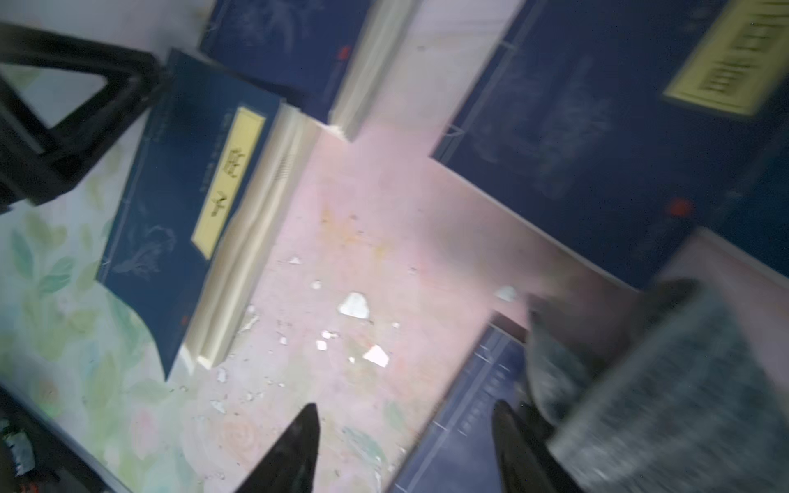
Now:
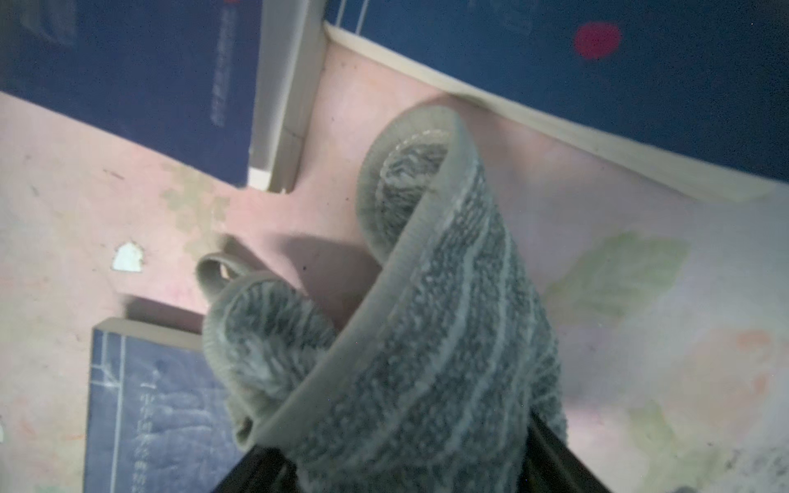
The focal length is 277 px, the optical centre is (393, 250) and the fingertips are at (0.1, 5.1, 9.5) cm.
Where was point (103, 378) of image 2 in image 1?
[484, 354]
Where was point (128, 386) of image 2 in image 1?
[495, 364]
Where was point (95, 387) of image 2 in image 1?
[475, 357]
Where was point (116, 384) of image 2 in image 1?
[487, 359]
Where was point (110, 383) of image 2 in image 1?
[486, 359]
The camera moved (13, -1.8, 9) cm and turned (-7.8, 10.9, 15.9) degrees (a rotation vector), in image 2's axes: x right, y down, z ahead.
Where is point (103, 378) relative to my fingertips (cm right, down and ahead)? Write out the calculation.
Same point in image 1: (484, 354)
Lens distortion: small
With the camera's turn undone = (484, 354) rotated by (7.8, -10.9, -15.9) degrees = (445, 290)
Parallax in x = 445 − 103 = 342 px
Pixels from centre = 445 − 393 = 52 px
Depth = (focal length × move right − pixels from centre × move ahead) ÷ parallax = (277 × 13 − 52 × 9) ÷ 342 = (3601 − 468) ÷ 342 = 3133 ÷ 342 = 9.2 cm
Right of the camera ≈ -9.7 cm
Down from the camera ≈ 3.9 cm
From the fingertips = (right, down, depth) − fingertips = (-9.7, 3.9, 9.2) − (0.1, 5.1, 9.5) = (-9.8, -1.2, -0.3) cm
Is that point where the fingertips would close? no
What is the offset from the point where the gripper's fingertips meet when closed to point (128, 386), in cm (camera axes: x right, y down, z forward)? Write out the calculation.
Same point in image 1: (495, 364)
Lens distortion: small
With the camera's turn undone = (495, 364) rotated by (7.8, -10.9, -15.9) degrees = (456, 295)
Parallax in x = 456 − 128 = 328 px
Pixels from centre = 456 − 393 = 63 px
Depth = (focal length × move right − pixels from centre × move ahead) ÷ parallax = (277 × 13 − 63 × 9) ÷ 328 = (3601 − 567) ÷ 328 = 3034 ÷ 328 = 9.2 cm
Right of the camera ≈ -8.9 cm
Down from the camera ≈ 4.2 cm
From the fingertips = (right, down, depth) − fingertips = (-8.9, 4.2, 9.2) − (0.1, 5.1, 9.5) = (-9.0, -0.9, -0.3) cm
Is that point where the fingertips would close? no
